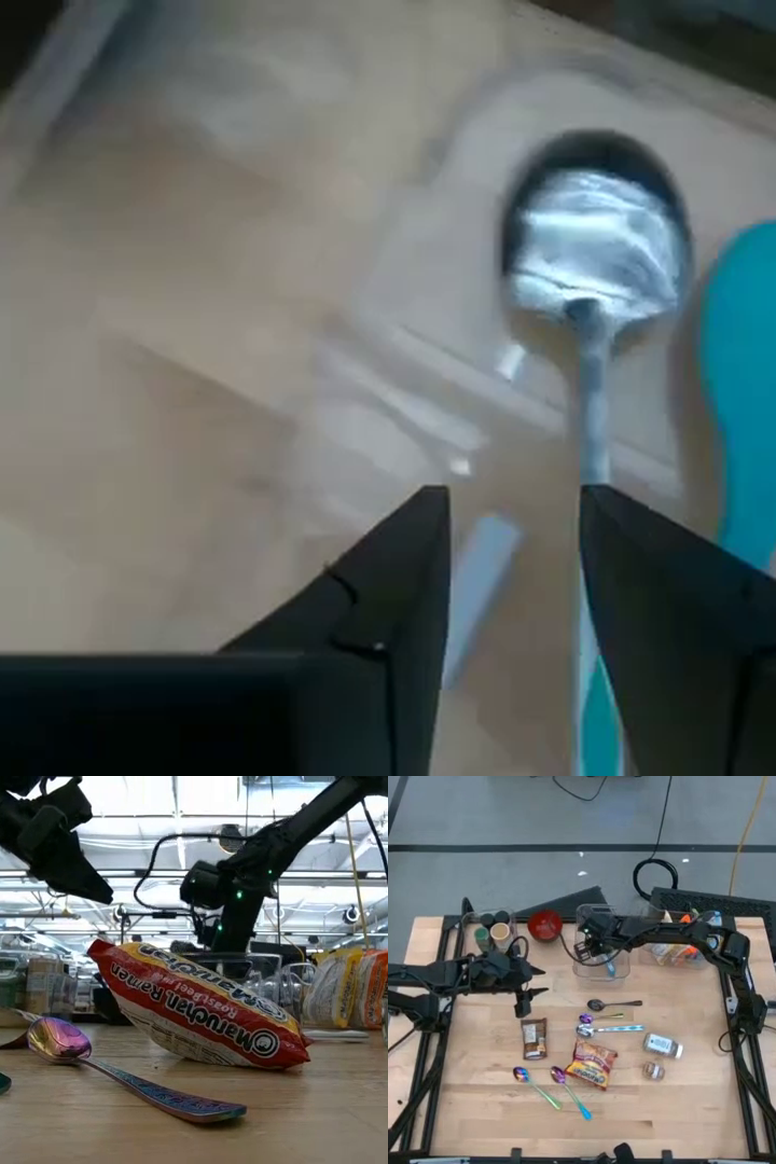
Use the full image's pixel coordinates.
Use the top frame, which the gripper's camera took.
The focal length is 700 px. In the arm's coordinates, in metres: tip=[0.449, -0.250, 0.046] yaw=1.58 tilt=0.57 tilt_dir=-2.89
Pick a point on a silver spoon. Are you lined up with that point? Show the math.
Silver spoon: at (594, 233)
Where the gripper would land: (522, 515)
Error right in the image ≈ 0.015 m
Error up in the image ≈ 0.053 m
Image right, in the arm's axes = (cos(yaw), sin(yaw)) = (cos(1.58), sin(1.58)) = (-0.009, 1.000)
Image up, in the arm's axes = (-sin(yaw), cos(yaw)) = (-1.000, -0.009)
Move = error right · image right + error up · image up = 0.015 · (-0.009, 1.000) + 0.053 · (-1.000, -0.009) = (-0.053, 0.015) m
Goal = tip + move = (0.449, -0.250) + (-0.053, 0.015) = (0.396, -0.235) m
Distance to move = √((-0.053)² + 0.015²) = 0.055 m
Lined up (within 0.02 m)? 0.055 ≥ 0.02, so no
